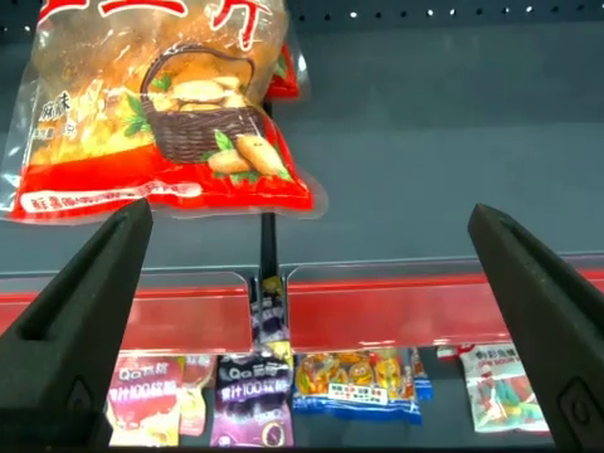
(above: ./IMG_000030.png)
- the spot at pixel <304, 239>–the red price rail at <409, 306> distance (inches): 2
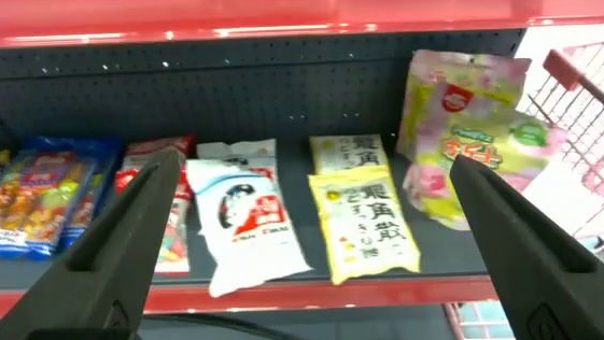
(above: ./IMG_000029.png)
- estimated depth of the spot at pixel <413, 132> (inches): 20
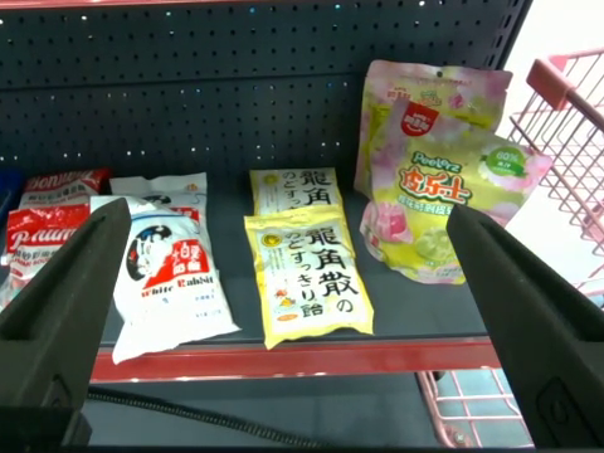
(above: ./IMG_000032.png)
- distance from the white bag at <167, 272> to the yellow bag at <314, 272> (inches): 6
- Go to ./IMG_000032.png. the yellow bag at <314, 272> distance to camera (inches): 17
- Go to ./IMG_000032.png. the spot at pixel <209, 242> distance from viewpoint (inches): 19
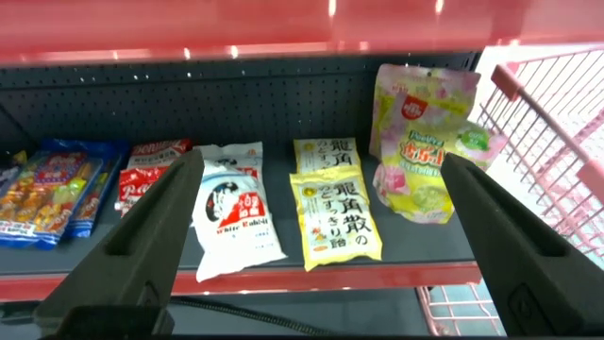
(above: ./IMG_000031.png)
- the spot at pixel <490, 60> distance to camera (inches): 18
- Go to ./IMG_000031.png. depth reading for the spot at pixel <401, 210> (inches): 19
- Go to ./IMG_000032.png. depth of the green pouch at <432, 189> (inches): 16
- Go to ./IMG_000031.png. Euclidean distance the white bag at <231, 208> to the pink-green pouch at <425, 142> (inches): 11
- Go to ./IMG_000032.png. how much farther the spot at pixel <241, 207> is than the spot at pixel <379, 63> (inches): 3
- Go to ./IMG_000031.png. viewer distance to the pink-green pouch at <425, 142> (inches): 16
